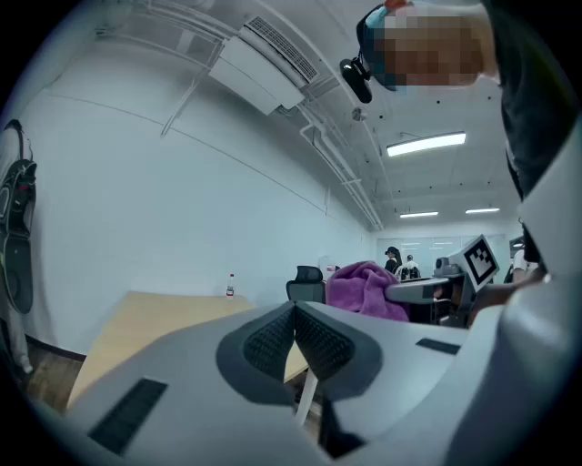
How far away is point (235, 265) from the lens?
1318mm

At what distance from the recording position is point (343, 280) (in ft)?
0.729

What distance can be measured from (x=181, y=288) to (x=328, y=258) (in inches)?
83.67

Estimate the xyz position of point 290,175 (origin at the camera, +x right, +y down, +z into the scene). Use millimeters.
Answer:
(-11, -851, 1948)

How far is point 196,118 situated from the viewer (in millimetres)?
1009

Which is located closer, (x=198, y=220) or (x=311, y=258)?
(x=198, y=220)

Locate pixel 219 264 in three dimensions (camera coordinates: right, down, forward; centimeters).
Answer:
(-68.3, 30.6, 120.2)

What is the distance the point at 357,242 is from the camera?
3.784m

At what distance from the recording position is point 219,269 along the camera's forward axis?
1197mm

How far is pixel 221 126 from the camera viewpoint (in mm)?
1209

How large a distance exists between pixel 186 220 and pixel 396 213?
18.672ft

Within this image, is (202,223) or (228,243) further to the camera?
(228,243)

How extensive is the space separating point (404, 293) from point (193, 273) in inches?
53.92

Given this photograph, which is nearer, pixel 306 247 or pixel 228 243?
pixel 228 243

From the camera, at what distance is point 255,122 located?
60.44 inches

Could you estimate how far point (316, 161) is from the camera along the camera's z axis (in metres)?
2.481

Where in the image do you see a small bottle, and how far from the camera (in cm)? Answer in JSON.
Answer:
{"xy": [231, 284], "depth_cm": 115.1}

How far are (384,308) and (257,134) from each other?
2063 mm
